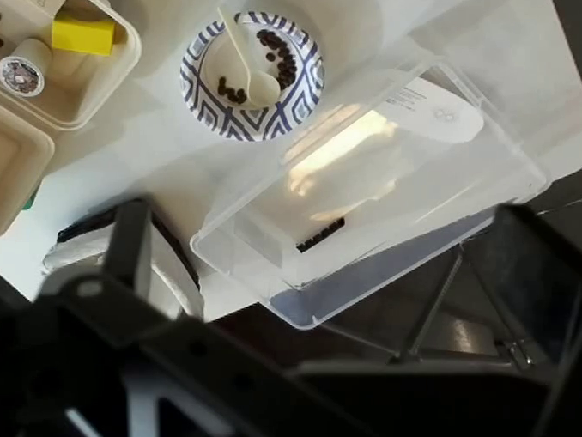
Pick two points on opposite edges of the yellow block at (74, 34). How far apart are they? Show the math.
Real size ≈ 6.2 cm
Endpoints: (52, 33), (113, 38)
Apparent size = √((113 - 52)² + (38 - 33)²) = 61 px
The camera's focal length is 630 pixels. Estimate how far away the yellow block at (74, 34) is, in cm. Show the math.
Depth = focal length × real size / apparent size = 630 × 6.2 / 61 = 64.0 cm
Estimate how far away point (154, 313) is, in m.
0.107
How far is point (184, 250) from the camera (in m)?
0.855
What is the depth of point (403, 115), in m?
0.708
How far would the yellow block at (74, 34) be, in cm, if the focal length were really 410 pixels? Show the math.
Depth = focal length × real size / apparent size = 410 × 6.2 / 61 = 41.7 cm
